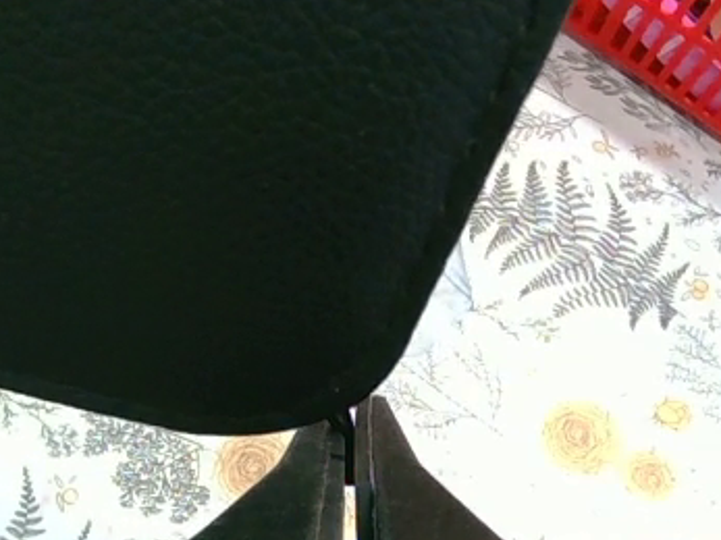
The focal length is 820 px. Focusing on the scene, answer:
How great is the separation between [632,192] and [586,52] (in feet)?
0.350

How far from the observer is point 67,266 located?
0.332 ft

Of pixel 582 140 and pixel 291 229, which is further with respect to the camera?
pixel 582 140

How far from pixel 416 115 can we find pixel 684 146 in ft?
1.589

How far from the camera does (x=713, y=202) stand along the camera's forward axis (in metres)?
0.504

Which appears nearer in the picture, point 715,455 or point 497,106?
point 497,106

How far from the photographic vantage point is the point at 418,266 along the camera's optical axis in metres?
0.093

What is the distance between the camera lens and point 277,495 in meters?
0.096

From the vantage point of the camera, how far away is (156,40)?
0.082m

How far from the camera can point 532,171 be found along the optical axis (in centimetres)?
50.1

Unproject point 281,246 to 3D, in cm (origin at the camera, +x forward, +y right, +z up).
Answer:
(9.4, -0.9, 0.3)

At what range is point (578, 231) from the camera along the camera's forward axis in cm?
48.6

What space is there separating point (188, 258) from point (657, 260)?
43.2 cm

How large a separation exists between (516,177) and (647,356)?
13.1 centimetres

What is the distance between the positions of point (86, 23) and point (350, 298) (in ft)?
0.133

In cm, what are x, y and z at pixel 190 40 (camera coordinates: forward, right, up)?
(8.2, -1.7, 2.3)

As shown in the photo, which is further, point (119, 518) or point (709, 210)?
point (709, 210)

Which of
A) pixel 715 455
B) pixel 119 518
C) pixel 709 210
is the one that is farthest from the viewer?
pixel 709 210

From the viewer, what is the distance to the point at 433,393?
434mm

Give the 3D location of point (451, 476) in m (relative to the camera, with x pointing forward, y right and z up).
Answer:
(0.415, 0.047, -0.107)

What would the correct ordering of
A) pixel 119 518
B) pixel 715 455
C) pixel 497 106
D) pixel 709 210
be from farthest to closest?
pixel 709 210
pixel 715 455
pixel 119 518
pixel 497 106

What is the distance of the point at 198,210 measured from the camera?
0.306 ft
